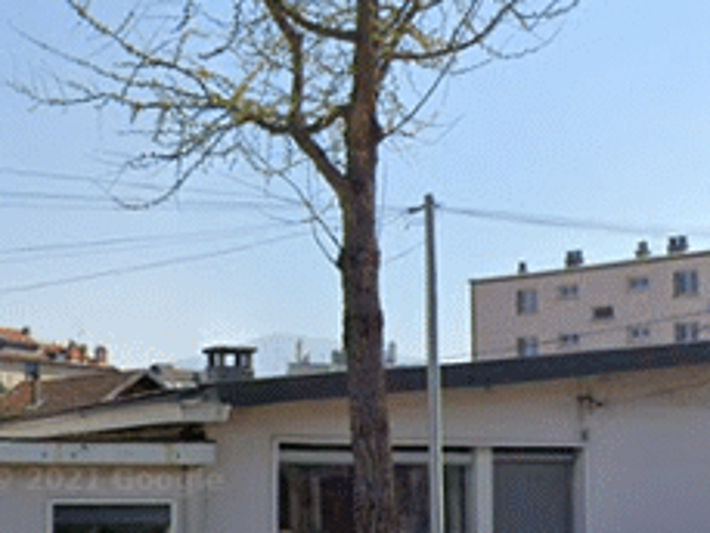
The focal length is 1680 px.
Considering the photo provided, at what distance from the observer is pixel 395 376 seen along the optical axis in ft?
65.3

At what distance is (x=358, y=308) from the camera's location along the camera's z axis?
1315 centimetres

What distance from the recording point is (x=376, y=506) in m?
13.2

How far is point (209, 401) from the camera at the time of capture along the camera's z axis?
18803 mm

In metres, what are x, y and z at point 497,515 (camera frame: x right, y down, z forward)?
(1.82, 3.19, 21.48)

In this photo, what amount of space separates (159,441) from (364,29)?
765 cm

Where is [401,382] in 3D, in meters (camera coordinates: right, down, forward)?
(0.54, 1.37, 19.76)

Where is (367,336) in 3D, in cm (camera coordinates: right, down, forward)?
(10, 55, 1316)

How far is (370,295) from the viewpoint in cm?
1318

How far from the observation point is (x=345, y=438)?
66.6 feet

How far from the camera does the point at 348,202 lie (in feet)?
43.6

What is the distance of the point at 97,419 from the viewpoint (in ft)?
62.1

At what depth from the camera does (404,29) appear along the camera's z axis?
1324 centimetres
